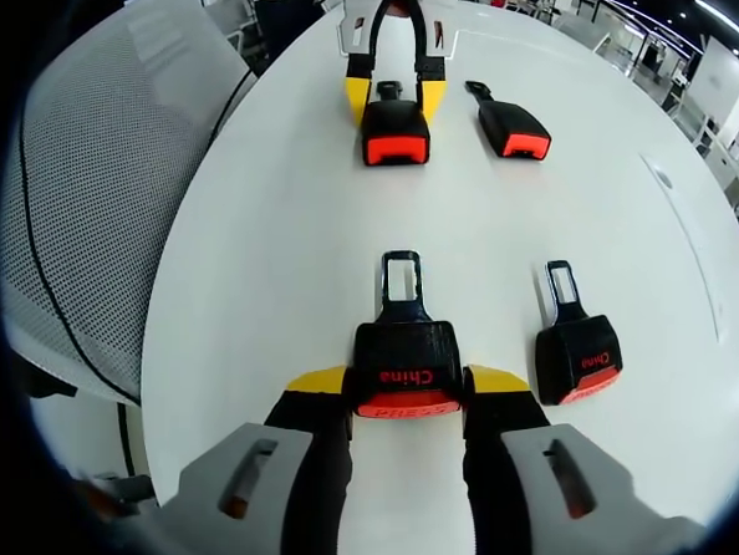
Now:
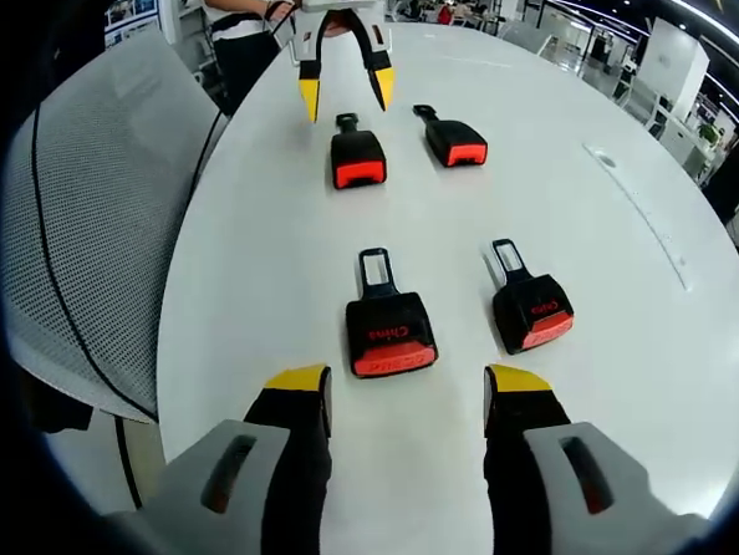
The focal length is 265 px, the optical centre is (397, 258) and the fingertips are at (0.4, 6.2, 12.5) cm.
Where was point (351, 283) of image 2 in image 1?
[369, 290]
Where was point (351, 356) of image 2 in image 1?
[354, 395]
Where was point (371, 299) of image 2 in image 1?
[390, 324]
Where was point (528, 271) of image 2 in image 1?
[582, 308]
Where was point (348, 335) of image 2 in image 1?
[355, 370]
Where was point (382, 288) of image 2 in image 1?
[406, 306]
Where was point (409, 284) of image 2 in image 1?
[441, 301]
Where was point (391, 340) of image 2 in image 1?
[408, 386]
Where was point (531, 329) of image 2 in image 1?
[576, 386]
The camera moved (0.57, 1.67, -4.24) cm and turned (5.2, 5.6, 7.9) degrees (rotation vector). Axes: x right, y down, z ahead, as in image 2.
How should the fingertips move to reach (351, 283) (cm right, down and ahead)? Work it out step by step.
Match in image 1: (369, 290)
Lens distortion: small
With the camera's turn undone = (369, 290) rotated by (-5.2, -5.6, -7.9) degrees = (348, 321)
Parallax in y = 321 − 283 = 38 px
Pixels from centre = 321 − 258 = 63 px
Depth = (focal length × move down − pixels from centre × move ahead) ÷ parallax = (265 × 1.67 − 63 × (-4.24)) ÷ 38 = (442.55 − (-267.12)) ÷ 38 = 709.67 ÷ 38 = 18.7 cm
Right of the camera = (x − centre x) × depth ÷ focal length = (351 − 397) × 18.7 ÷ 265 = -3.2 cm
Down from the camera = (y − centre y) × depth ÷ focal length = (283 − 258) × 18.7 ÷ 265 = 1.8 cm
Offset = (right, down, depth) − fingertips = (-3.2, 1.8, 18.7) − (0.4, 6.2, 12.5) = (-3.6, -4.4, 6.2) cm
Between the fingers? no
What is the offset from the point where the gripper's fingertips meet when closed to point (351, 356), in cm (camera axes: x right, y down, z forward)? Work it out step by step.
Match in image 1: (354, 395)
Lens distortion: noticeable, but triangulation still works here
With the camera's turn undone = (354, 395) rotated by (-5.2, -5.6, -7.9) degrees = (346, 437)
Parallax in y = 437 − 356 = 81 px
Pixels from centre = 437 − 258 = 179 px
Depth = (focal length × move down − pixels from centre × move ahead) ÷ parallax = (265 × 1.67 − 179 × (-4.24)) ÷ 81 = (442.55 − (-758.96)) ÷ 81 = 1201.51 ÷ 81 = 14.8 cm
Right of the camera ≈ -2.7 cm
Down from the camera ≈ 5.8 cm
Offset = (right, down, depth) − fingertips = (-2.7, 5.8, 14.8) − (0.4, 6.2, 12.5) = (-3.1, -0.4, 2.3) cm
Between the fingers? no
